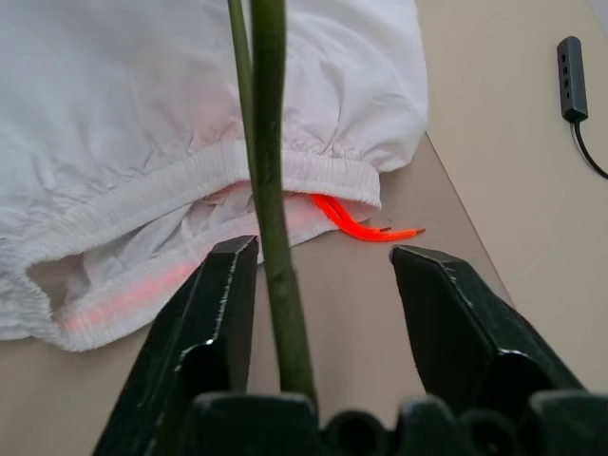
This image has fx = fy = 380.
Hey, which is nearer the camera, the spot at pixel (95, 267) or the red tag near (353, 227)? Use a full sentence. For the spot at pixel (95, 267) versus the red tag near (353, 227), closer to the camera is the spot at pixel (95, 267).
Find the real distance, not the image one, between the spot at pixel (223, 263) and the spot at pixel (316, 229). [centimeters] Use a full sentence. The spot at pixel (316, 229) lies at a distance from the spot at pixel (223, 263) of about 18.0 cm.
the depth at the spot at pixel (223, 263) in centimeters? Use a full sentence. Judging by eye, the spot at pixel (223, 263) is 7.4 cm from the camera.
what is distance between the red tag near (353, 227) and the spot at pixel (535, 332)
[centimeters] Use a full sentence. Measured point to point, the red tag near (353, 227) and the spot at pixel (535, 332) are 19.4 cm apart.
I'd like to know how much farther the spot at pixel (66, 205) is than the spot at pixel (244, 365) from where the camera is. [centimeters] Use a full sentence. Measured from the camera, the spot at pixel (66, 205) sits behind the spot at pixel (244, 365) by 12.7 cm.
